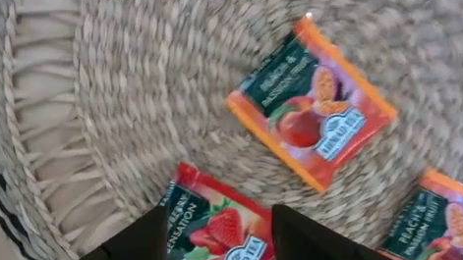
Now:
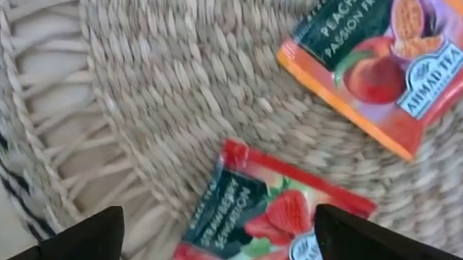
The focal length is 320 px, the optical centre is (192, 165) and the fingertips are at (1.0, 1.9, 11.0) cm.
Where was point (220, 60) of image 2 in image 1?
[183, 98]
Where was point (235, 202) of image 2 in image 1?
[183, 214]
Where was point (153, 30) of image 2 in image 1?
[132, 69]
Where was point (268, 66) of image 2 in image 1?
[220, 107]
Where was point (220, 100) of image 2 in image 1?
[179, 130]
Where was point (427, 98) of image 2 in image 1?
[336, 146]
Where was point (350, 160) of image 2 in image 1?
[279, 189]
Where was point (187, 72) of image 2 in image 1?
[155, 104]
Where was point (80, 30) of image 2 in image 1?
[71, 61]
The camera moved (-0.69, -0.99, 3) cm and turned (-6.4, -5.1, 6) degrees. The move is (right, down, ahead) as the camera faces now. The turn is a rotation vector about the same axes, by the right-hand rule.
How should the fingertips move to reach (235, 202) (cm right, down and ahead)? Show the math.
Same point in image 1: (183, 214)
Lens distortion: small
With the camera's turn undone = (183, 214) rotated by (6.4, 5.1, -6) degrees = (215, 177)
Parallax in y = 177 − 202 = -25 px
Pixels from centre = 177 − 165 = 12 px
Depth = (focal length × move down − pixels from centre × move ahead) / parallax = (320 × (-0.99) − 12 × 3) / (-25) = (-316.8 − 36) / (-25) = -352.8 / (-25) = 14.1 cm
Right of the camera = (x − centre x) × depth / focal length = (235 − 192) × 14.1 / 320 = 1.9 cm
Down from the camera = (y − centre y) × depth / focal length = (202 − 165) × 14.1 / 320 = 1.6 cm
Offset = (right, down, depth) − fingertips = (1.9, 1.6, 14.1) − (1.0, 1.9, 11.0) = (0.9, -0.3, 3.1) cm
Between the fingers? no
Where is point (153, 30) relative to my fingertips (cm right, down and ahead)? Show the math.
Same point in image 1: (132, 69)
Lens distortion: small
With the camera's turn undone = (132, 69) rotated by (6.4, 5.1, -6) degrees = (147, 36)
Parallax in x = 147 − 153 = -6 px, too small to triangulate
Depth by eye ≈ 13.7 cm
Right of the camera = (x − centre x) × depth / focal length = (153 − 192) × 13.7 / 320 = -1.7 cm
Down from the camera = (y − centre y) × depth / focal length = (30 − 165) × 13.7 / 320 = -5.8 cm
Offset = (right, down, depth) − fingertips = (-1.7, -5.8, 13.7) − (1.0, 1.9, 11.0) = (-2.7, -7.7, 2.7) cm
Between the fingers? no
